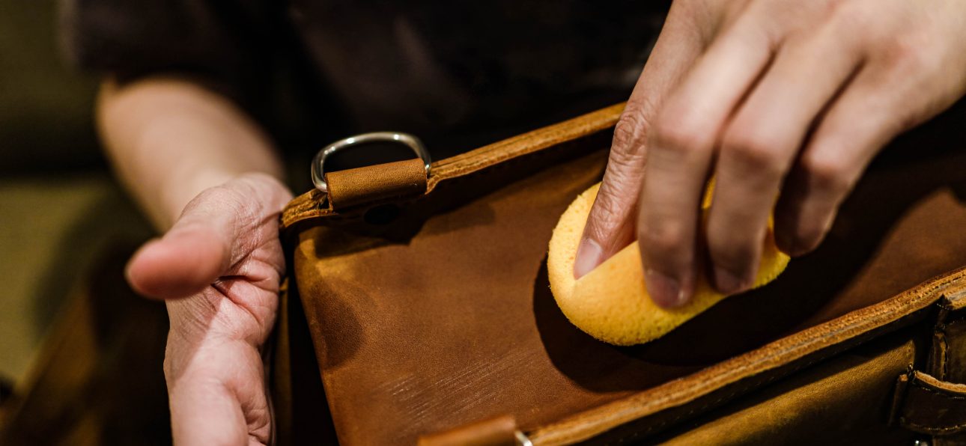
1. What's the minimum gripper opening that fits around the oval sponge at (624, 283)?
A: 54 millimeters
B: 446 millimeters
C: 110 millimeters
D: 221 millimeters
A: 54 millimeters
2. How far does the leather loop at (376, 182) extend at its longest?
A: 35 millimeters
B: 23 millimeters
C: 15 millimeters
A: 35 millimeters
3. how big is the silver metal ring lengthwise
A: 42 millimeters
B: 28 millimeters
A: 42 millimeters
4. Camera-to-silver metal ring range?
A: 546 millimeters
B: 293 millimeters
C: 1018 millimeters
D: 1897 millimeters
B: 293 millimeters
